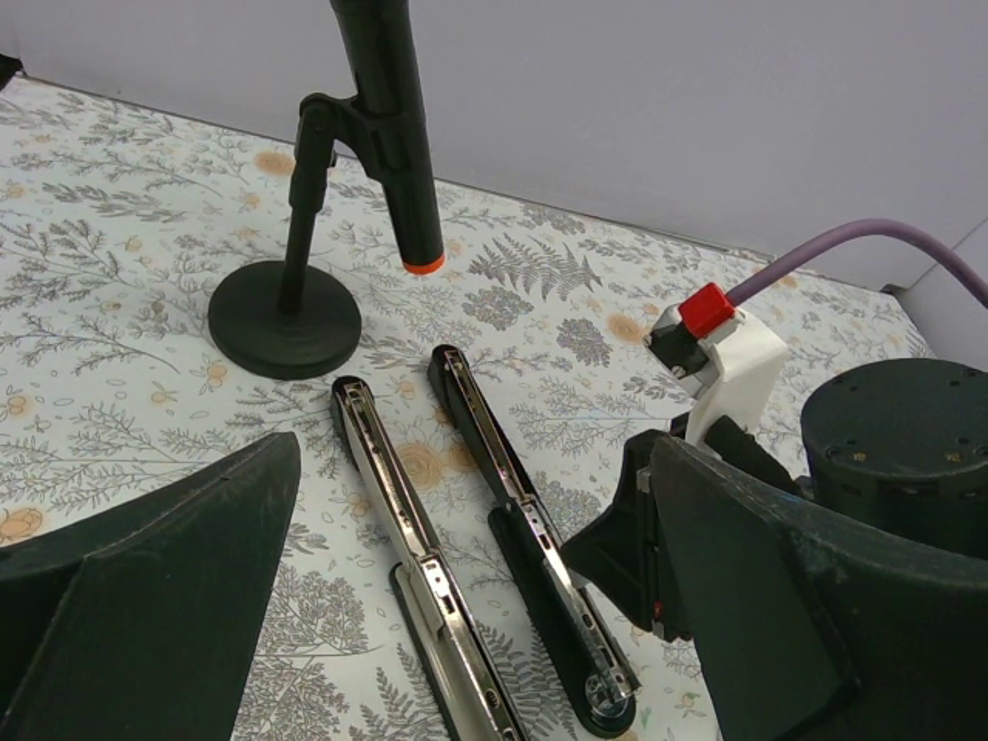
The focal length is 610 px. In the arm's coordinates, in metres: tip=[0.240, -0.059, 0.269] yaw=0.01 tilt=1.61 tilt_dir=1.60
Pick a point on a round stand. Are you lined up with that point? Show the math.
Round stand: pixel (306, 343)
Going straight down, the gripper lands at: (318, 702)
Gap right in the picture: about -0.056 m
Gap up in the picture: about 0.235 m
Picture right, in the arm's axes = (cos(yaw), sin(yaw)) = (cos(0.01), sin(0.01)) = (1.000, 0.010)
Picture up, in the arm's axes = (-sin(yaw), cos(yaw)) = (-0.010, 1.000)
Move = gap right * picture right + gap up * picture up = -0.056 * (1.000, 0.010) + 0.235 * (-0.010, 1.000) = (-0.058, 0.234) m
Goal = tip + move = (0.240, -0.059) + (-0.058, 0.234) = (0.182, 0.175) m
Distance to move = sqrt((-0.058)^2 + 0.234^2) = 0.241 m
Lined up (within 0.02 m)? 0.241 >= 0.02, so no
